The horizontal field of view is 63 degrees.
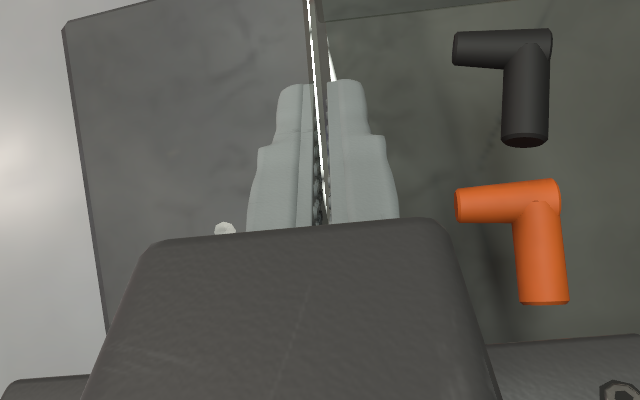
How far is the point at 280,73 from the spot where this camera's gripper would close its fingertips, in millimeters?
127

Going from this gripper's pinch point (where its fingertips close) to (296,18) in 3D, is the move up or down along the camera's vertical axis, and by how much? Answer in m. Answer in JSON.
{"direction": "up", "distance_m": 0.071}

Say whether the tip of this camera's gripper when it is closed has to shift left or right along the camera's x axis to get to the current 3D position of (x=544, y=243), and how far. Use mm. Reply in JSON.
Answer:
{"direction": "right", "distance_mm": 83}

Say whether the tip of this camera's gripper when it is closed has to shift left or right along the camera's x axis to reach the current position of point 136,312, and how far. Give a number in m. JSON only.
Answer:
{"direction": "left", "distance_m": 0.017}

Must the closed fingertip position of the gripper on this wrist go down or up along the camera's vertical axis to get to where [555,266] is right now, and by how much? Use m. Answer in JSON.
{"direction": "down", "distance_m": 0.055}

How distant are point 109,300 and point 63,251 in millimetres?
1007

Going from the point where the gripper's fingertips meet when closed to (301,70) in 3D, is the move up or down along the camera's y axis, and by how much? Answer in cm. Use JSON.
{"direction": "up", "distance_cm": 4.1}

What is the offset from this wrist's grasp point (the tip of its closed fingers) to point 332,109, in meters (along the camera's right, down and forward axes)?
(0.002, 0.005, -0.022)

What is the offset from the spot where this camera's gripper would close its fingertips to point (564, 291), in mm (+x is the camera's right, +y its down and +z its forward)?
(90, 64, 26)

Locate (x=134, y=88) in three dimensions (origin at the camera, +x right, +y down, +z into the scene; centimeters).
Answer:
(-10.4, -6.2, 29.0)

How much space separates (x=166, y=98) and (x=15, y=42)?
121.8 centimetres

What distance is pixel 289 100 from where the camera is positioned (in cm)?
15.1

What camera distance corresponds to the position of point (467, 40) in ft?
0.701

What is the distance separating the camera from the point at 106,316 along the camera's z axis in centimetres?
27.1

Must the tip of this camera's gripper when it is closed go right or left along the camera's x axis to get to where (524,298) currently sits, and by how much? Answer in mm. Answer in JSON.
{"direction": "right", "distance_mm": 76}

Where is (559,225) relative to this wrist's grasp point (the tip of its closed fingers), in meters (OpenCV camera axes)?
(0.090, 0.040, 0.031)

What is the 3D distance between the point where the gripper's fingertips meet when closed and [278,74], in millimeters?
127

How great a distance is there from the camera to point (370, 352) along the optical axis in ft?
0.126

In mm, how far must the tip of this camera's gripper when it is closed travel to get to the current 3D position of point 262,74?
130

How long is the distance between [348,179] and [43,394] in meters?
0.070
